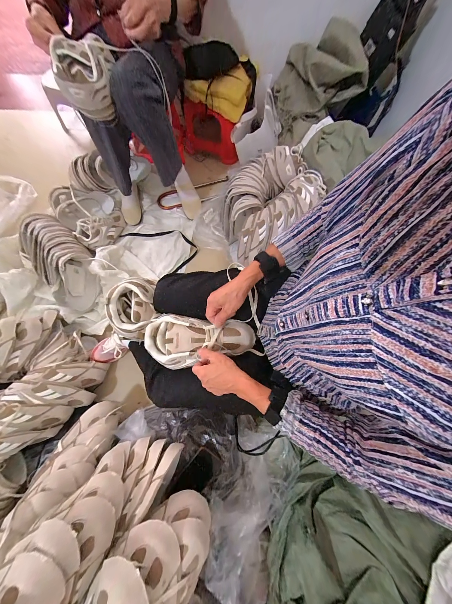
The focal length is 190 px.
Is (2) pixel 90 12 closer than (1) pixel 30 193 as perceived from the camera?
Yes

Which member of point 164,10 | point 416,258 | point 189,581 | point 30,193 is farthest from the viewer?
point 30,193

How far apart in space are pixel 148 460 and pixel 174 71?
1.358m

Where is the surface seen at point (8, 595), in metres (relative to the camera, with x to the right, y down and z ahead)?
(-0.334, 0.450, 0.300)

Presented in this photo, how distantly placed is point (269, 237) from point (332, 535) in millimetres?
913

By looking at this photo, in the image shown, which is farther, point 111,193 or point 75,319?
point 111,193

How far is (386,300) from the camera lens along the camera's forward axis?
18.5 centimetres

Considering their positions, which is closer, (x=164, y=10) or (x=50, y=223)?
(x=164, y=10)

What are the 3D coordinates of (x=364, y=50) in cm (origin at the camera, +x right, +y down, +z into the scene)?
(59.4, -107.4, 83.5)

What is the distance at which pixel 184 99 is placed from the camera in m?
0.794

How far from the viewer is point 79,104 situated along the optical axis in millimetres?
531

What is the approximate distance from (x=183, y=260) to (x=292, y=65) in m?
1.093

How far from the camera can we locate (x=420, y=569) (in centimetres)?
47.7

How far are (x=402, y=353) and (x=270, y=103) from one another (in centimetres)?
113.9

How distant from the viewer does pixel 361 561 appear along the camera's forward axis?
51.1cm

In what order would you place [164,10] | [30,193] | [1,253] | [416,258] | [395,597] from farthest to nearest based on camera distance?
1. [30,193]
2. [1,253]
3. [164,10]
4. [395,597]
5. [416,258]

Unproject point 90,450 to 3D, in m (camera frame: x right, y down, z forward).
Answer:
(-0.384, 0.420, 0.552)

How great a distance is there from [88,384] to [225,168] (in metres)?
1.144

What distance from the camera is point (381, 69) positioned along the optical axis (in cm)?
86.5

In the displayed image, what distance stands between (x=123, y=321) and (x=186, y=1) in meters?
0.996

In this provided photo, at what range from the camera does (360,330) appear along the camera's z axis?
0.198 metres

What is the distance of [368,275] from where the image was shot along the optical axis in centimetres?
20.1

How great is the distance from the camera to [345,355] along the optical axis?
0.206 meters
